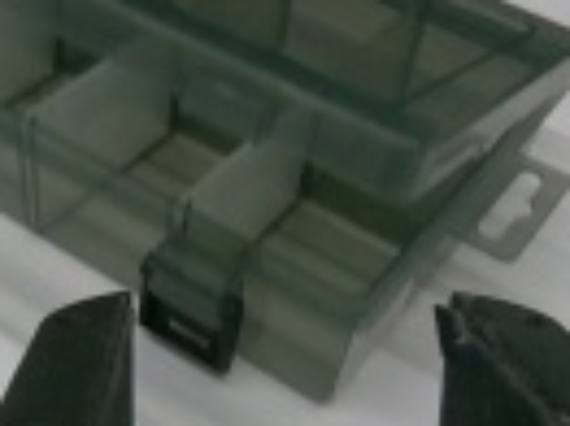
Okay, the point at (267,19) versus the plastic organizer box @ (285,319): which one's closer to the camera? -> plastic organizer box @ (285,319)
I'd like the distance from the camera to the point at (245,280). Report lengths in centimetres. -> 21.5
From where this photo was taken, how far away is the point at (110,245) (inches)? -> 9.7
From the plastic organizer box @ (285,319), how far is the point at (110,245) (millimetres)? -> 55
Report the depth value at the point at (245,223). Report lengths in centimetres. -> 26.0
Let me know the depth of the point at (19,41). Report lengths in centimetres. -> 29.4
